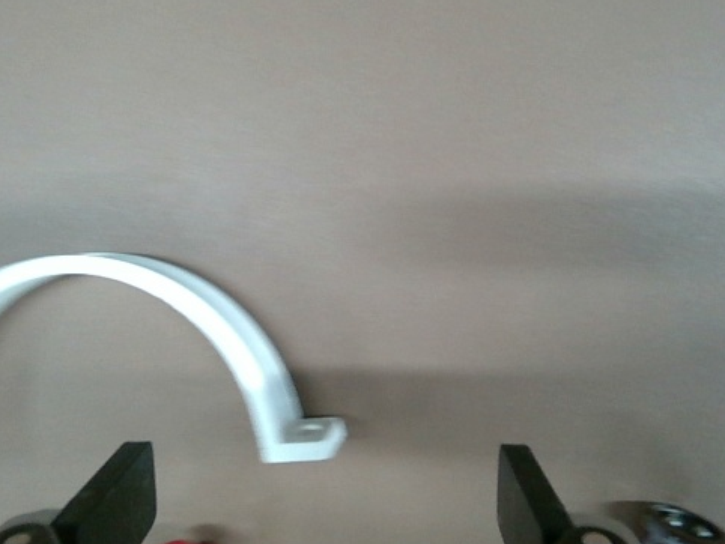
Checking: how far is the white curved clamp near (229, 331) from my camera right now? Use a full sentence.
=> The white curved clamp near (229, 331) has a depth from the camera of 0.220 metres.
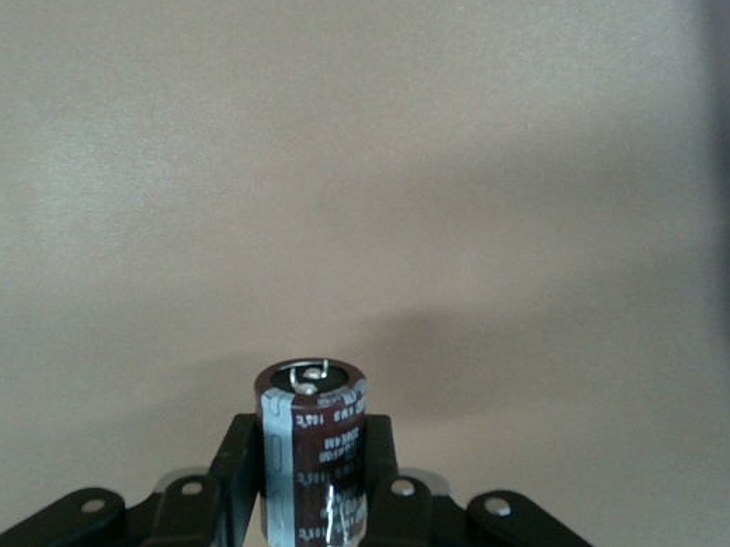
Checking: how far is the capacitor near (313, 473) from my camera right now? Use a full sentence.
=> The capacitor near (313, 473) has a depth from the camera of 0.138 metres.
